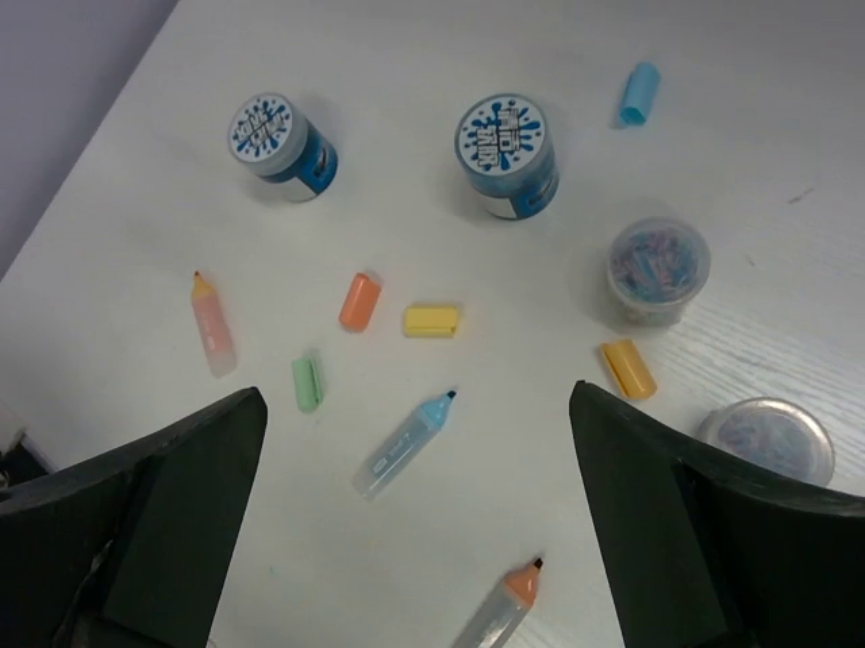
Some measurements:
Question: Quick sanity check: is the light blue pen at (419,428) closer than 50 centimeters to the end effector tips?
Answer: Yes.

